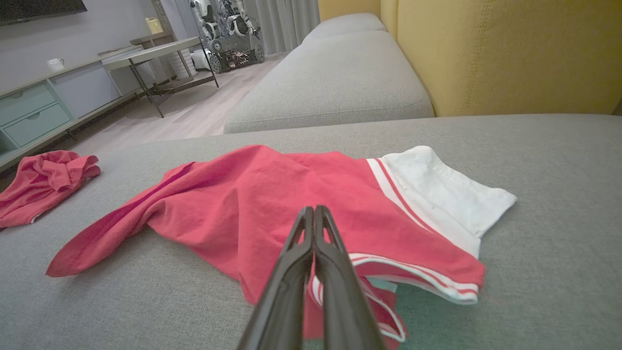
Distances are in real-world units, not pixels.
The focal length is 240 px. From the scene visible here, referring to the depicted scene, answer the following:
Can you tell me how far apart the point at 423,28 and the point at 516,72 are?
403 millimetres

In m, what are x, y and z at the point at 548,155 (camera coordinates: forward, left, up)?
(0.266, -0.275, 0.045)

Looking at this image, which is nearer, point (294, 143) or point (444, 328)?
point (444, 328)

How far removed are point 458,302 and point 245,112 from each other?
65.5 cm

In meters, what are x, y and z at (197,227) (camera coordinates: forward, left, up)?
(0.238, 0.114, -0.033)

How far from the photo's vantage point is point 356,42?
1066 millimetres

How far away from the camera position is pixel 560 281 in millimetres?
164

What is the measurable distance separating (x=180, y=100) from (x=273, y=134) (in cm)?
236.0

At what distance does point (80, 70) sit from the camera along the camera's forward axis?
72.63 inches

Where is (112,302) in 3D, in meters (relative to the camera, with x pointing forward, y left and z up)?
(0.221, 0.189, -0.103)

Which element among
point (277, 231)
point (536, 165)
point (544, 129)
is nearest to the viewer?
point (277, 231)

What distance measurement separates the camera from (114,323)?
0.21 meters

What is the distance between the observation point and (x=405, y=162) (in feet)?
0.85

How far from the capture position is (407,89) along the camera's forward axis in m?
0.59

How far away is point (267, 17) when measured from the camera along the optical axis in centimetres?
324.2

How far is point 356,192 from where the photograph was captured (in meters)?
0.21

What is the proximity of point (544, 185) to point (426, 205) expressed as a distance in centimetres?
13.3

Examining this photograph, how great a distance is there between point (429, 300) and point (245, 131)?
0.59m

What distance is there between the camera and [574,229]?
0.19 meters

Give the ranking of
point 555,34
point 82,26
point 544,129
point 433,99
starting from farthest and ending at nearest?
point 82,26, point 433,99, point 555,34, point 544,129

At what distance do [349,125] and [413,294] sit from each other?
1.024 feet

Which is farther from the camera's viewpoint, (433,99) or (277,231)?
(433,99)

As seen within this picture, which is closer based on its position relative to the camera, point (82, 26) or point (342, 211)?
point (342, 211)
